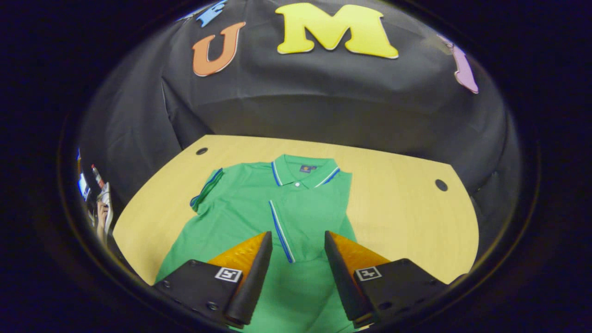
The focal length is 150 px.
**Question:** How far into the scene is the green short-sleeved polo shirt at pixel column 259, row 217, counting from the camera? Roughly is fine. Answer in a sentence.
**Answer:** The green short-sleeved polo shirt at pixel column 259, row 217 has a depth from the camera of 27 centimeters.

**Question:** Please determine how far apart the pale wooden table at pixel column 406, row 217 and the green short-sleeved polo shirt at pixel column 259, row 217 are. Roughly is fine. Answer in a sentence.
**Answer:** The vector from the pale wooden table at pixel column 406, row 217 to the green short-sleeved polo shirt at pixel column 259, row 217 has a length of 31 centimeters.

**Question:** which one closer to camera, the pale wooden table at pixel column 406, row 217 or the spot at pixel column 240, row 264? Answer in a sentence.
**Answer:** Looking at the pale wooden table at pixel column 406, row 217 and the spot at pixel column 240, row 264, what sits nearer the lens is the spot at pixel column 240, row 264.

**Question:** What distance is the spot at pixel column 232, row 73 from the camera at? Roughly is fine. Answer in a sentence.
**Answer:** Seen from the camera, the spot at pixel column 232, row 73 lies at a depth of 38 centimeters.

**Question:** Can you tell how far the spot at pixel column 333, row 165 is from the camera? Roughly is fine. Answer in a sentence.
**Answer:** The distance between the lens and the spot at pixel column 333, row 165 is 39 centimeters.

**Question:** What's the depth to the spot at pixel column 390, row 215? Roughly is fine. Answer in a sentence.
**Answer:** Relative to the camera, the spot at pixel column 390, row 215 sits at a depth of 25 centimeters.

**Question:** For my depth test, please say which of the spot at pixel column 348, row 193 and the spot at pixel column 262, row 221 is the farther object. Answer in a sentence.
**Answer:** Between the spot at pixel column 348, row 193 and the spot at pixel column 262, row 221, the greater distance from the camera belongs to the spot at pixel column 348, row 193.

